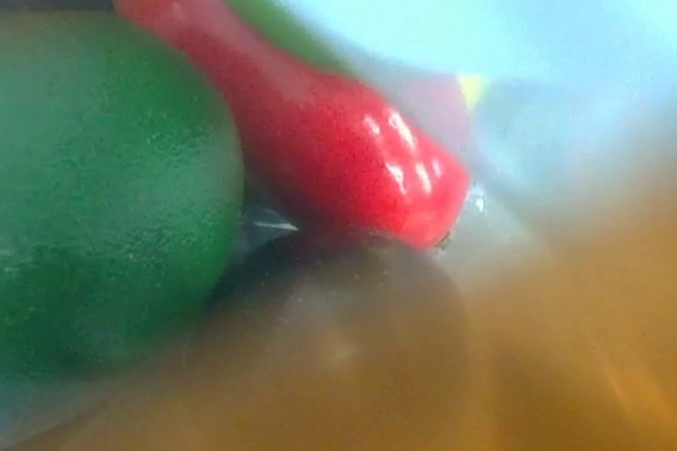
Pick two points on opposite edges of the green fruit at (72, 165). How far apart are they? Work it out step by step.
Real size: about 6.7 cm
Edges: (39, 387), (95, 14)
Size in pixels = sqrt((95 - 39)^2 + (387 - 14)^2) = 377 px
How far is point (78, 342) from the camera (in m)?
0.11
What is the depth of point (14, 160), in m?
0.10
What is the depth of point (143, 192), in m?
0.11
